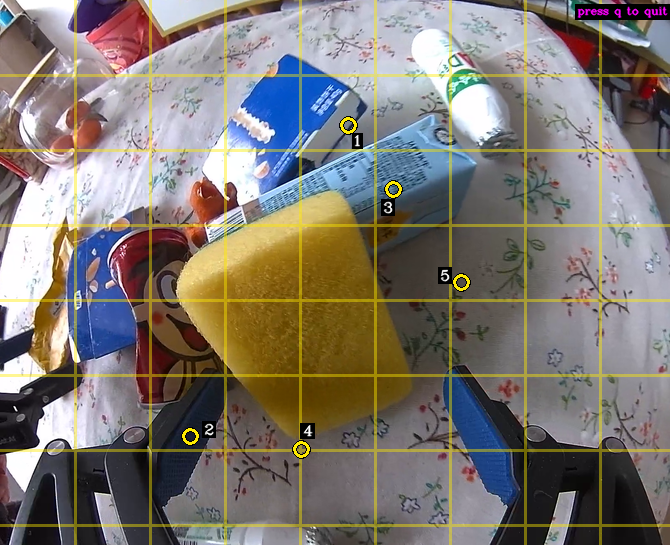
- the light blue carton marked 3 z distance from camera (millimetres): 91
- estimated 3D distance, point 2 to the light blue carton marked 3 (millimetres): 107
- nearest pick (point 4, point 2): point 2
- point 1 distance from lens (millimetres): 116
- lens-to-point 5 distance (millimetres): 122
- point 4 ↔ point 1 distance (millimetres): 152
